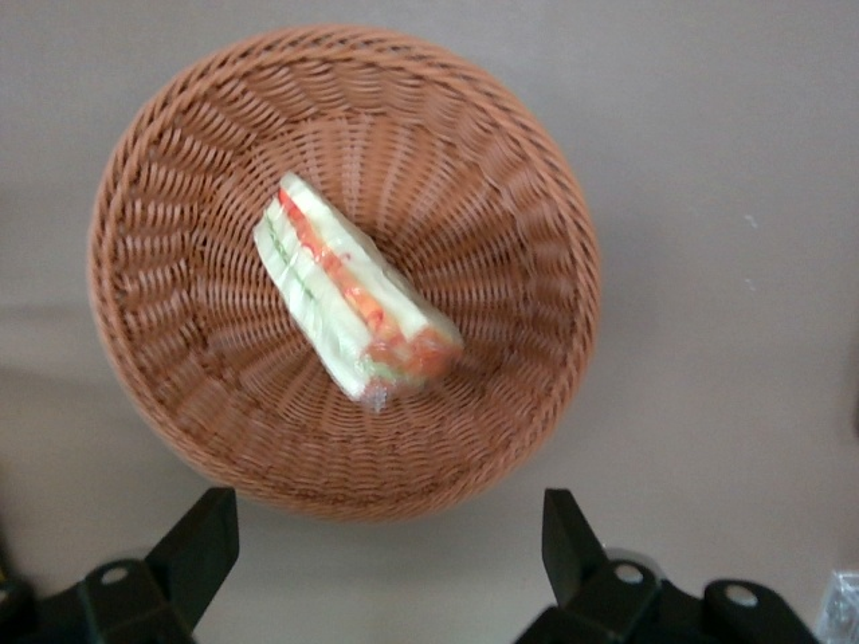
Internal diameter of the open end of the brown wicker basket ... 0.272 m
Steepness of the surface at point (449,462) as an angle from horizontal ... 64°
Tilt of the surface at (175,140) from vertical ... 31°
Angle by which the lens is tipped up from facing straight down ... 19°
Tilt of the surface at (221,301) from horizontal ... 4°
